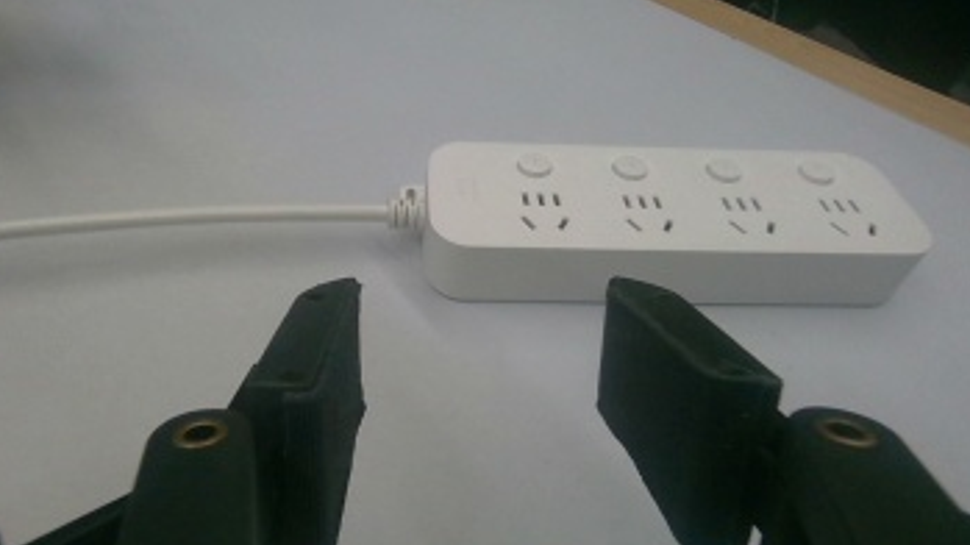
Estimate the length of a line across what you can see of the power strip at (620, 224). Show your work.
Physical size ~ 20.0 cm
Edge pixels: (426, 219), (929, 233)
Size in the image = sqrt((929 - 426)**2 + (233 - 219)**2) = 503 px
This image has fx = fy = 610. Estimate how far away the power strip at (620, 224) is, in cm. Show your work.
Depth = focal length * physical size / size in the image = 610 * 20.0 / 503 = 24.3 cm
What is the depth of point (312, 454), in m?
0.071
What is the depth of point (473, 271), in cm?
23.4
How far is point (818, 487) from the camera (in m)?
0.060
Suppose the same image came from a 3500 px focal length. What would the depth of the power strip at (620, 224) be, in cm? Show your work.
Depth = focal length * physical size / size in the image = 3500 * 20.0 / 503 = 139.2 cm
